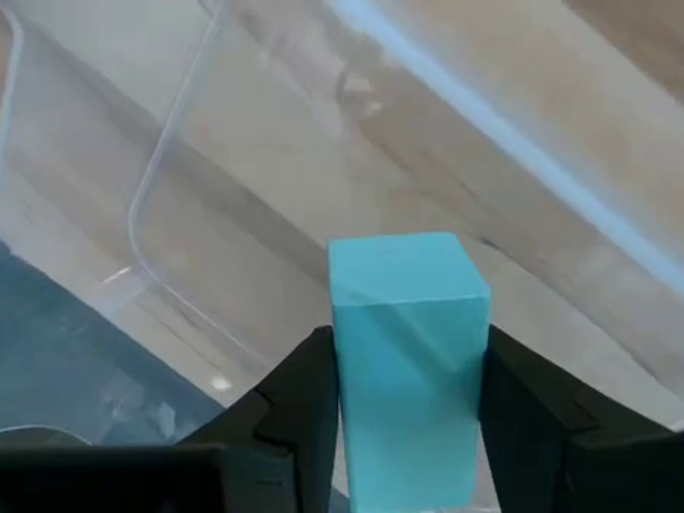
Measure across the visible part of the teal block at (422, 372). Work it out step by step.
True size ≈ 2.7 cm
Edges: (340, 379), (480, 368)
Size in pixels = √((480 − 340)² + (379 − 368)²) = 140 px
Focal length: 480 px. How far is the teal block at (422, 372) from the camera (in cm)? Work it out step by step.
Depth = focal length × true size ÷ size in pixels = 480 × 2.7 ÷ 140 = 9.3 cm
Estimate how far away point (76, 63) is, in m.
0.143
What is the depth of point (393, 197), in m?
0.135
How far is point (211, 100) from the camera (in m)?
0.137
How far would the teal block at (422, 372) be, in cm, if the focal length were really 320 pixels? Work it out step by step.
Depth = focal length × true size ÷ size in pixels = 320 × 2.7 ÷ 140 = 6.2 cm
